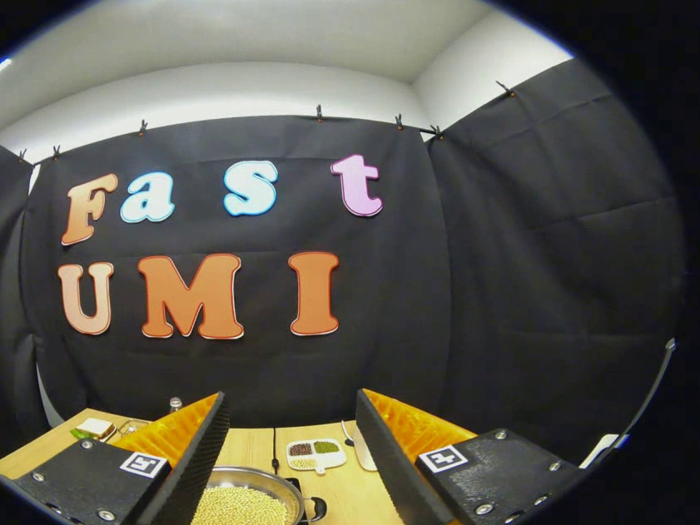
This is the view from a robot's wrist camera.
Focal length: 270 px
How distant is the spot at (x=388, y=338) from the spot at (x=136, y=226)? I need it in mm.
Approximately 1059 mm.
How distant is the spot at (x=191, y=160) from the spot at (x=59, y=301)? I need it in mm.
Approximately 860 mm.
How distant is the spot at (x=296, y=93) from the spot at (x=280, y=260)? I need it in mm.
Approximately 1105 mm.
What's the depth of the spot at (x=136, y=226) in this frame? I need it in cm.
About 72.3 cm from the camera.
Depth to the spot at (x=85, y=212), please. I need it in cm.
I'd estimate 63.7 cm.
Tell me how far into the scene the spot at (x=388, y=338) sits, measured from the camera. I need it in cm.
97.0 cm or so.
